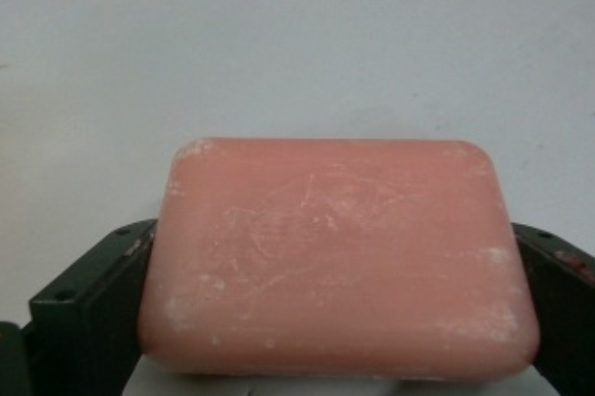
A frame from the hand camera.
teleop here, will the pink soap bar located at (336, 269) fit between the pads at 20 millimetres open? Answer yes or no. -> No
How far does the pink soap bar located at (336, 269) lie from the point of view of this shot? Tell me briefly. -> Somewhere near 70 millimetres.
The pink soap bar located at (336, 269) length? Tell me briefly. -> around 68 millimetres
